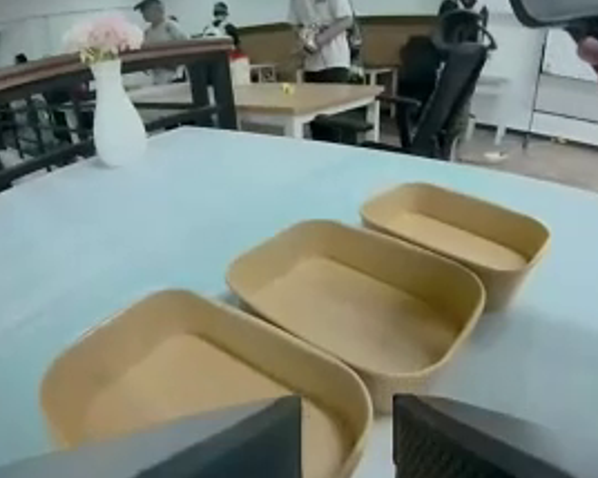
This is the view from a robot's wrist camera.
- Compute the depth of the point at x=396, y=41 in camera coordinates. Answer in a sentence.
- From the viewpoint of this photo, the point at x=396, y=41 is 153.2 in away.
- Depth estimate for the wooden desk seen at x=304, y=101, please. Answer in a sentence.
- Seen from the camera, the wooden desk seen at x=304, y=101 lies at a depth of 51.9 in.
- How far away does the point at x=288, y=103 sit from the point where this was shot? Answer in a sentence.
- The distance between the lens and the point at x=288, y=103 is 50.4 in.
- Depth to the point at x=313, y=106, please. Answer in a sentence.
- The range from the camera to the point at x=313, y=106 is 49.6 in.
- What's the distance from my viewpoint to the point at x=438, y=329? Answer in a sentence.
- The point at x=438, y=329 lies at roughly 8.8 in from the camera.
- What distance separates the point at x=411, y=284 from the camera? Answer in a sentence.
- In camera coordinates, the point at x=411, y=284 has a depth of 10.1 in.
